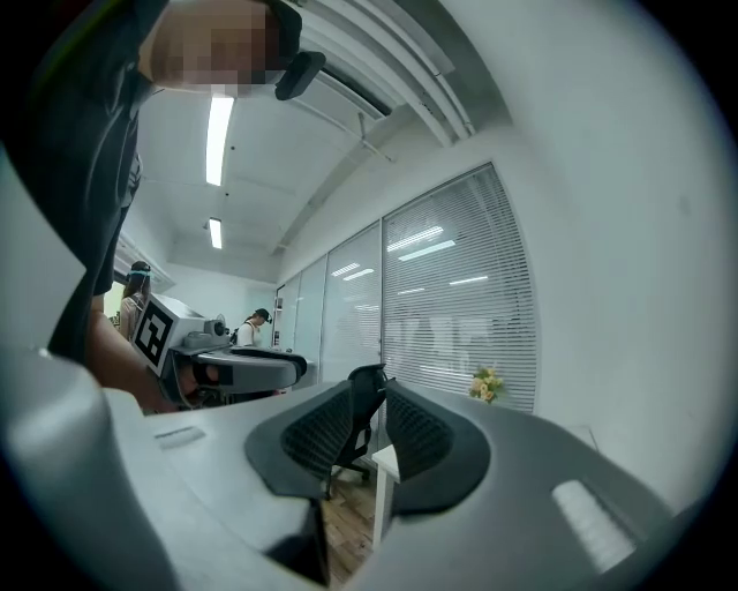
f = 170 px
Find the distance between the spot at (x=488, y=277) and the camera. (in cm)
Roughly 95.8 centimeters.
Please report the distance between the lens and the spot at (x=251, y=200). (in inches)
Roughly 111.5 inches.
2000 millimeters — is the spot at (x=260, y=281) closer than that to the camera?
No.
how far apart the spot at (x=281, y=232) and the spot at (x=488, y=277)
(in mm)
Roughly 4429 millimeters.
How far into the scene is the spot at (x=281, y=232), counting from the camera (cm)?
Roughly 397.1 centimeters.
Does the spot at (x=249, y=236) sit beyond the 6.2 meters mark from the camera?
No.
